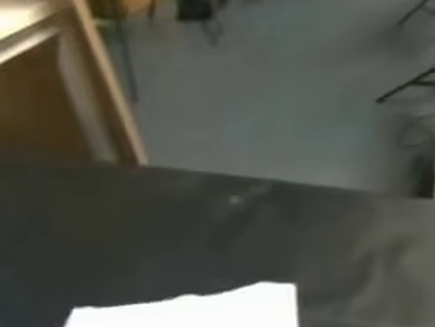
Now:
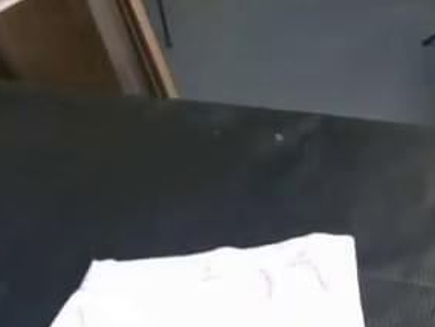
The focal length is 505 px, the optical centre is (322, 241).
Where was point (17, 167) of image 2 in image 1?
[2, 227]
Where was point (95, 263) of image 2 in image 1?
[75, 310]
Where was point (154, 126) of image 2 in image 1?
[126, 190]
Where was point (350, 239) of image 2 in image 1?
[291, 286]
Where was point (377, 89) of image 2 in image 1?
[335, 143]
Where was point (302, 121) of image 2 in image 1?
[255, 186]
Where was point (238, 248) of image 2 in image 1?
[199, 295]
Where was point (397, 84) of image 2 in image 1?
[354, 139]
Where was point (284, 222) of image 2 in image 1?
[238, 273]
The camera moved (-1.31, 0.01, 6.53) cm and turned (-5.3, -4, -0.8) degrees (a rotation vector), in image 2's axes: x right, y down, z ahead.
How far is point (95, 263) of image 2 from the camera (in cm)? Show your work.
In image 1: (75, 310)
Lens distortion: small
With the camera's turn undone = (75, 310) rotated by (5.3, 4, 0.8) degrees = (118, 258)
Shift in x = 118 - 95 = 23 px
Pixels from centre = 118 - 322 = -204 px
Depth = (focal length * move right - pixels from centre * move ahead) / shift = (505 * (-1.31) - (-204) * 6.53) / 23 = (-661.55 - (-1332.12)) / 23 = 670.57 / 23 = 29.2 cm
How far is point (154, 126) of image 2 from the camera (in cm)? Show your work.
In image 1: (126, 190)
Lens distortion: small
With the camera's turn undone = (126, 190) rotated by (5.3, 4, 0.8) degrees = (164, 142)
Shift in y = 142 - 126 = 16 px
Pixels from centre = 142 - 241 = -99 px
Depth = (focal length * move down - pixels from centre * move ahead) / shift = (505 * 0.01 - (-99) * 6.53) / 16 = (5.05 - (-646.47)) / 16 = 651.52 / 16 = 40.7 cm
